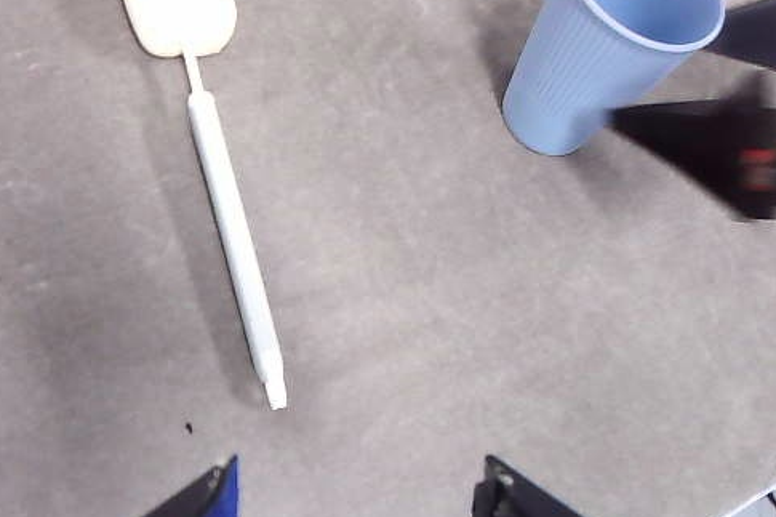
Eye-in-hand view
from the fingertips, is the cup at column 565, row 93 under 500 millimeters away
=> yes
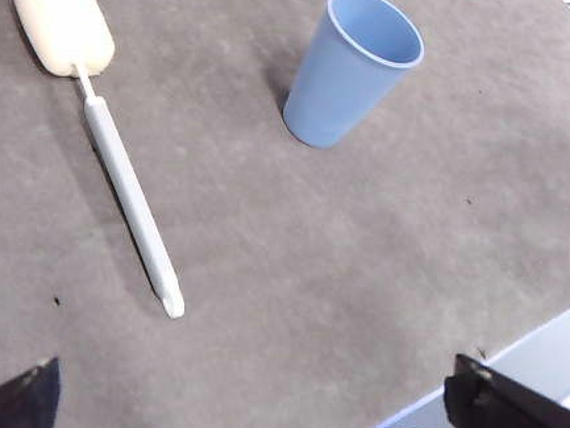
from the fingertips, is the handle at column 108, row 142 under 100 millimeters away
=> no
